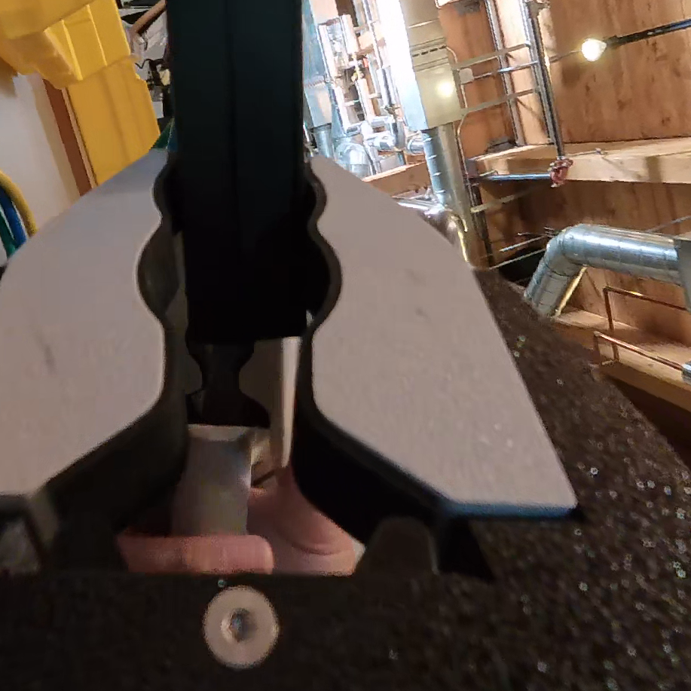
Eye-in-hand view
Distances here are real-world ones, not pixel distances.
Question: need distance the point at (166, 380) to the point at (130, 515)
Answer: roughly 17 millimetres

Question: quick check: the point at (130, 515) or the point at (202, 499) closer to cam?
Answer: the point at (130, 515)

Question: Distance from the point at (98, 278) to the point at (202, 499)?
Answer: roughly 148 millimetres

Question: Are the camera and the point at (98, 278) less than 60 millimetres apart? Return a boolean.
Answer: false

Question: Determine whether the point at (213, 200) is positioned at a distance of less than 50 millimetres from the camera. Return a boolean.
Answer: false

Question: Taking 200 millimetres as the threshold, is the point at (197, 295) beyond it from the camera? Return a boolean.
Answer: false

